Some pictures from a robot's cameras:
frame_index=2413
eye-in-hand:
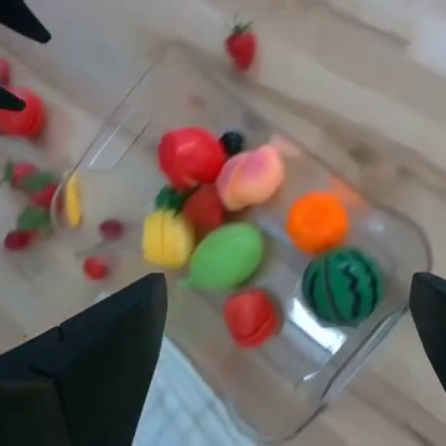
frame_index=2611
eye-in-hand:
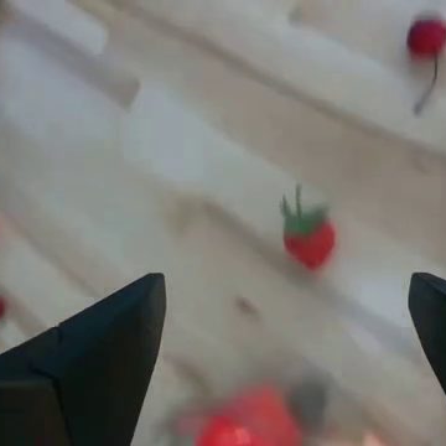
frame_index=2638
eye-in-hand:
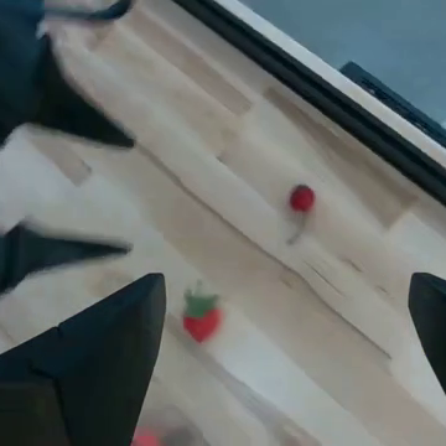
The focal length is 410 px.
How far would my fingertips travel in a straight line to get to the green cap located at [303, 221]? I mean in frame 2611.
Something like 13.6 cm.
